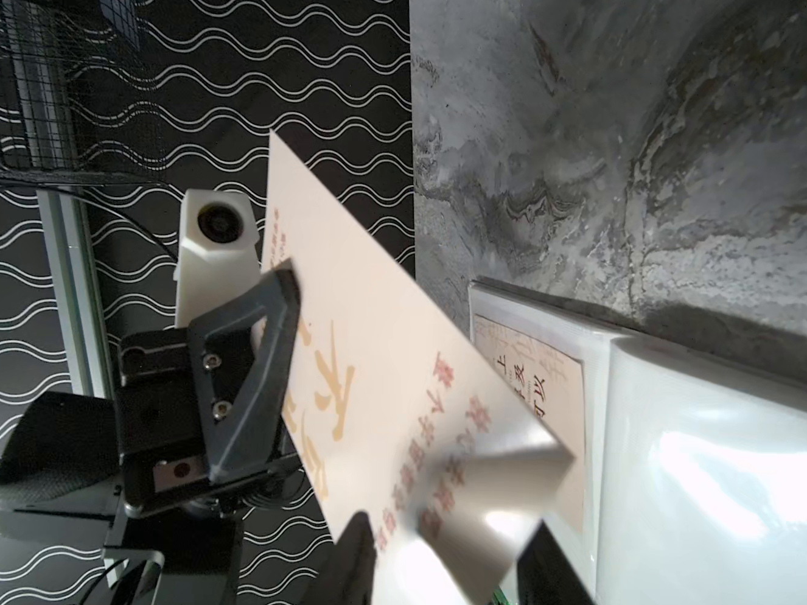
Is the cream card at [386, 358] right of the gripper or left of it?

My answer: left.

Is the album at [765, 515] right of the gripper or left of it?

My answer: right.

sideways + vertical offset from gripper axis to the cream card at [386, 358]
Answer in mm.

The gripper should go 16 mm left and 32 mm up.

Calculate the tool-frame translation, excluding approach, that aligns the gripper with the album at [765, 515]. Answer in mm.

Aligning the claw with the album at [765, 515] in the end effector's frame takes 99 mm right and 24 mm down.

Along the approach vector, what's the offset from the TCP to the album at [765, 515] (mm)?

The album at [765, 515] is 24 mm ahead.

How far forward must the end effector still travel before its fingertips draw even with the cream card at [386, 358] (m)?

The cream card at [386, 358] is 0.022 m ahead.

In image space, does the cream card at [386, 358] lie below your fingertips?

No.

